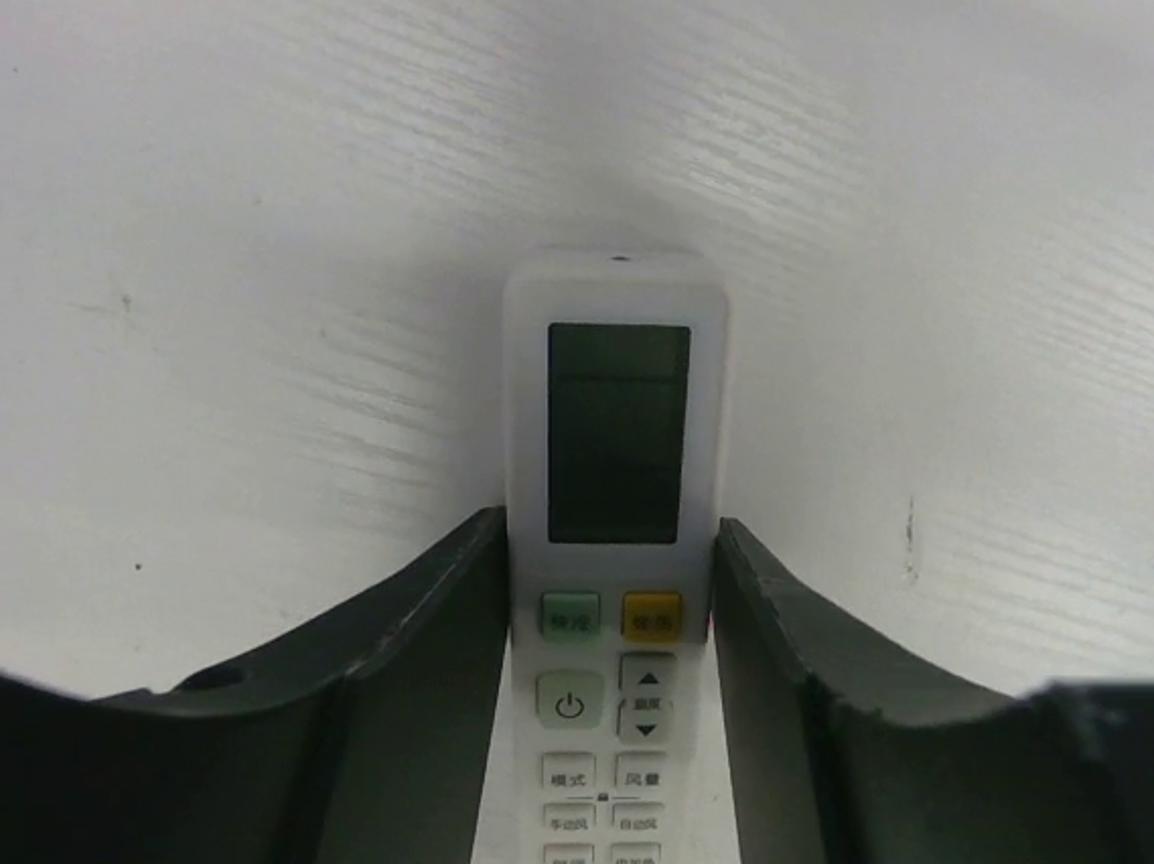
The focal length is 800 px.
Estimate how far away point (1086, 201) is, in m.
0.133
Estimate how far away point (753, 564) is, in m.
0.112
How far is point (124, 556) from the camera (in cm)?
14.8
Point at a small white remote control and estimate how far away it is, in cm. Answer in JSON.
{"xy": [615, 339], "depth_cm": 11.3}
